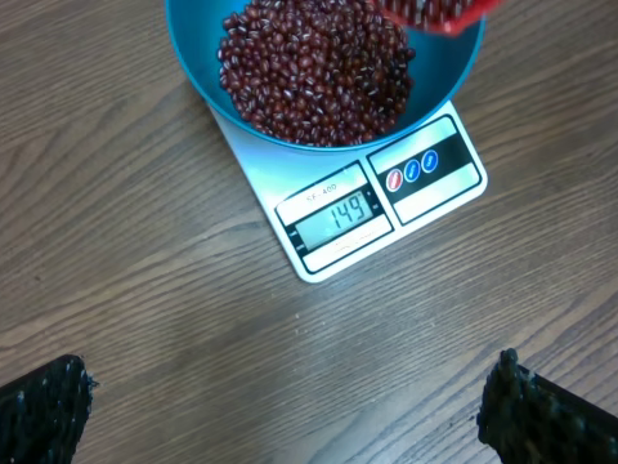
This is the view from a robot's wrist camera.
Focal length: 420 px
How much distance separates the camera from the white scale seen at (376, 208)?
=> 29.4 cm.
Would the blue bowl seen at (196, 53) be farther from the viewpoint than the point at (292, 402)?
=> No.
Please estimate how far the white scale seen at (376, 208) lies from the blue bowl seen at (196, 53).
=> 15.2 cm.
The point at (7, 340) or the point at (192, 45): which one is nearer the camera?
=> The point at (192, 45).
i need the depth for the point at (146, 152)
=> 30.7 cm.
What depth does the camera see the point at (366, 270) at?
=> 30.7 cm.
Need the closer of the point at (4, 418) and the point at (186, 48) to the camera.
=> The point at (4, 418).
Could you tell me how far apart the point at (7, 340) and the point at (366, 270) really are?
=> 26.4 cm.
